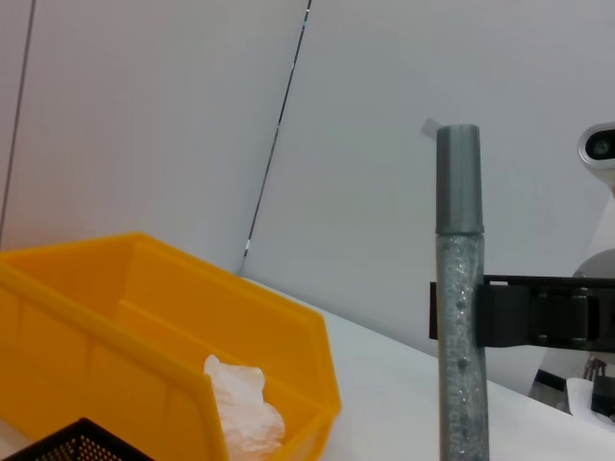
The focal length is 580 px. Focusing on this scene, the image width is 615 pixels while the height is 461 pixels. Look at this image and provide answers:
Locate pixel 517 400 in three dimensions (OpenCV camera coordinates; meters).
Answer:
(0.244, 0.189, 0.664)

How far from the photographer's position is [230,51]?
0.620 meters

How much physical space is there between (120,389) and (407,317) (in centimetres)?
47.1

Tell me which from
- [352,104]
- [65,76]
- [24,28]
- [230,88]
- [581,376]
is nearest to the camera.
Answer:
[24,28]

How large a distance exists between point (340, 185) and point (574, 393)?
1681 millimetres

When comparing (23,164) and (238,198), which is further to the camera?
(238,198)

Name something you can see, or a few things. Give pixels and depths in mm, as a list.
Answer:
- paper ball (240, 394): 413 mm

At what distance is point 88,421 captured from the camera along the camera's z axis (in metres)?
0.266

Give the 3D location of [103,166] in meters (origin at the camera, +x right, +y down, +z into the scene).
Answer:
(-0.169, -0.057, 0.504)

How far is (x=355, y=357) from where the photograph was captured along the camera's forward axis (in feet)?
2.169

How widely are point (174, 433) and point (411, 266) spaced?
0.465m

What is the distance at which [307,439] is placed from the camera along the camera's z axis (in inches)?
15.28

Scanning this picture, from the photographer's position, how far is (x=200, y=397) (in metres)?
0.311

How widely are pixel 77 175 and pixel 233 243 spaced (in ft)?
1.042

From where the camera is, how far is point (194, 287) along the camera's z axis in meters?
0.466

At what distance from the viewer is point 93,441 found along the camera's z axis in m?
0.265

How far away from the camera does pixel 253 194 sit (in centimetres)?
78.5

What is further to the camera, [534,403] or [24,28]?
[534,403]
